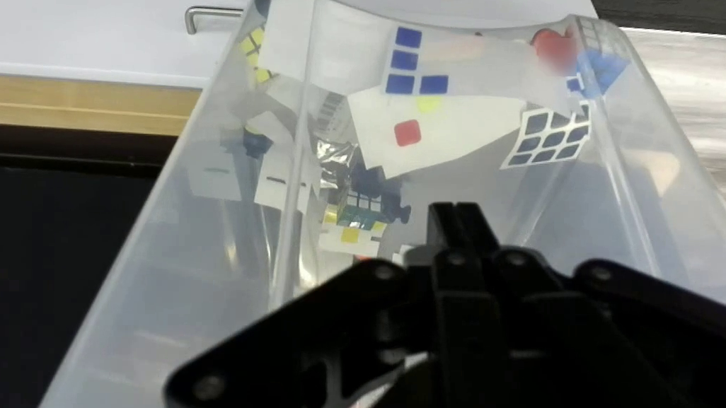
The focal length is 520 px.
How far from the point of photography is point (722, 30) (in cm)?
133.7

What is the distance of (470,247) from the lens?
13.8cm

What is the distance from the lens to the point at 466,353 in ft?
0.288

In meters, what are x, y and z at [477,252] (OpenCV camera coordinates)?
(0.030, 0.013, 0.137)

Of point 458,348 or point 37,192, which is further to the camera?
point 37,192

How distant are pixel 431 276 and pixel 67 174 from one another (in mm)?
429

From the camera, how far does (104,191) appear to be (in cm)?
44.2

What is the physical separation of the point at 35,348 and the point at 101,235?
0.095 m

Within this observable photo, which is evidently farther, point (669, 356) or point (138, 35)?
point (138, 35)

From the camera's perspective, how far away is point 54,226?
418 mm

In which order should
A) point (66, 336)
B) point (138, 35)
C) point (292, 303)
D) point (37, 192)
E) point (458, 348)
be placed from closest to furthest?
point (458, 348), point (292, 303), point (66, 336), point (37, 192), point (138, 35)

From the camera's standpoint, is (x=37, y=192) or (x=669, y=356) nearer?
(x=669, y=356)

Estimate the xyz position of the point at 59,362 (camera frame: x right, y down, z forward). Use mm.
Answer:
(-204, 106, 353)

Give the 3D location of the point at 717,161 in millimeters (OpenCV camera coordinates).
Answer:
(1170, -141, 1710)

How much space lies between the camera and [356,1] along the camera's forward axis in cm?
58.5

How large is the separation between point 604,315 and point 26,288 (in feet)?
1.341

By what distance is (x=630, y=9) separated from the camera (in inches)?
51.38

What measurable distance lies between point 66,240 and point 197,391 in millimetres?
387

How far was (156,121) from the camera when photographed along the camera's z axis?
456 mm

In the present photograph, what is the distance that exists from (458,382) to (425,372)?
1.5cm

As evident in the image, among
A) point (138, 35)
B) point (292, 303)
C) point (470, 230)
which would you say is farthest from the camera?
point (138, 35)

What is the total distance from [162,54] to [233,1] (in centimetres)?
11.7

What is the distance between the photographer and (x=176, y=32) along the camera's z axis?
52.4 cm
